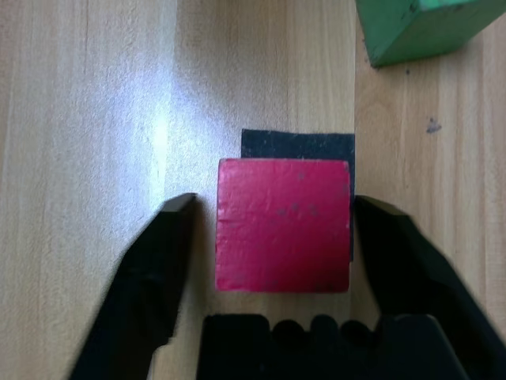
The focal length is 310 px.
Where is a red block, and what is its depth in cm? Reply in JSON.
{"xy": [283, 225], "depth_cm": 9.7}
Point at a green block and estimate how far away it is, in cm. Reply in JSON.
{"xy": [405, 31], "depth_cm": 11.1}
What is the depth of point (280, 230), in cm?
9.7
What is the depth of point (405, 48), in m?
0.13
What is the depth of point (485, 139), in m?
0.14
